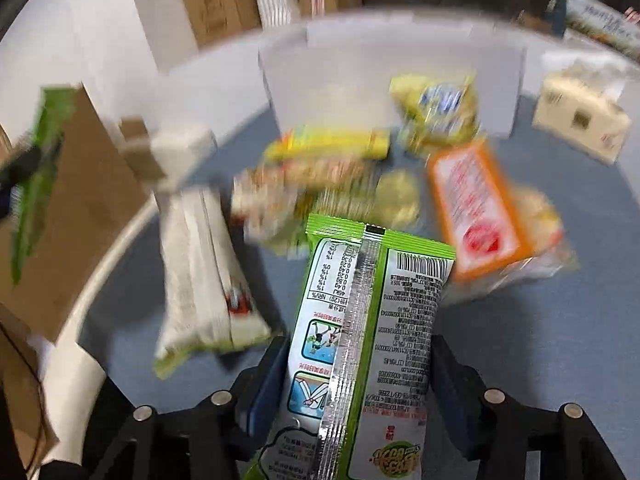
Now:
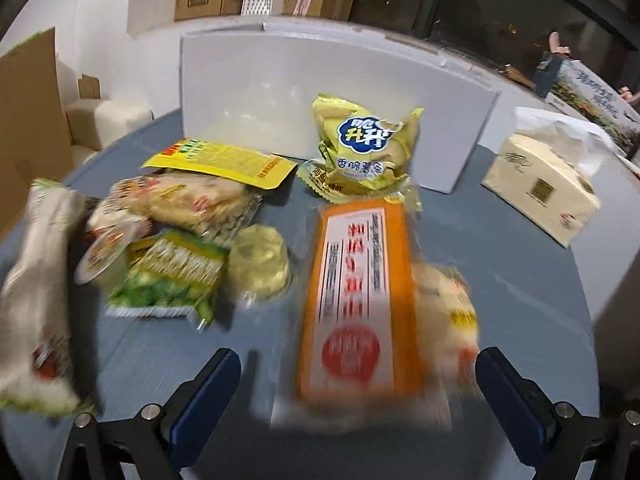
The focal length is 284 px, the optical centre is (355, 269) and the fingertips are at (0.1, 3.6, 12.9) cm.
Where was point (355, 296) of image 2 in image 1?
[475, 205]
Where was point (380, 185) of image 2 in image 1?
[462, 136]
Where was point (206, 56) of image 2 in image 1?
[283, 66]
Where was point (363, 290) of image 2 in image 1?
[479, 201]
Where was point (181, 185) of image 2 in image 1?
[313, 161]
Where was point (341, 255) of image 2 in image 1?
[455, 183]
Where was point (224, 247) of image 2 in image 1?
[368, 195]
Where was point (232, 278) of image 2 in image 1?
[381, 214]
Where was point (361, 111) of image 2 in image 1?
[432, 81]
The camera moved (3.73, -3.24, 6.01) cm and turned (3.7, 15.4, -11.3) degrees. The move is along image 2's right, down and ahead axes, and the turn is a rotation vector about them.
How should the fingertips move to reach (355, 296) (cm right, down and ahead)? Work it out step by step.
Match in image 1: (475, 205)
Lens distortion: small
With the camera's turn undone = (475, 205) rotated by (-3.7, -15.4, 11.3) degrees = (400, 243)
Shift in y = 243 − 296 = -53 px
Pixels from centre = 243 − 269 = -26 px
Depth = (focal length × move down − pixels from centre × move ahead) ÷ shift = (284 × (-3.24) − (-26) × 6.01) ÷ (-53) = (-920.16 − (-156.26)) ÷ (-53) = -763.9 ÷ (-53) = 14.4 cm
Right of the camera = (x − centre x) × depth ÷ focal length = (355 − 355) × 14.4 ÷ 284 = 0.0 cm
Down from the camera = (y − centre y) × depth ÷ focal length = (296 − 269) × 14.4 ÷ 284 = 1.4 cm
Offset = (right, down, depth) − fingertips = (0.0, 1.4, 14.4) − (0.1, 3.6, 12.9) = (-0.1, -2.2, 1.5) cm
Between the fingers? no
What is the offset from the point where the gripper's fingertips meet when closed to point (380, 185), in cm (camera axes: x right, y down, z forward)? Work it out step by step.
Match in image 1: (462, 136)
Lens distortion: too large to triangulate
Depth ≈ 19.6 cm
Right of the camera ≈ 1.8 cm
Down from the camera ≈ -6.0 cm
Offset = (right, down, depth) − fingertips = (1.8, -6.0, 19.6) − (0.1, 3.6, 12.9) = (1.7, -9.6, 6.7) cm
Between the fingers? no
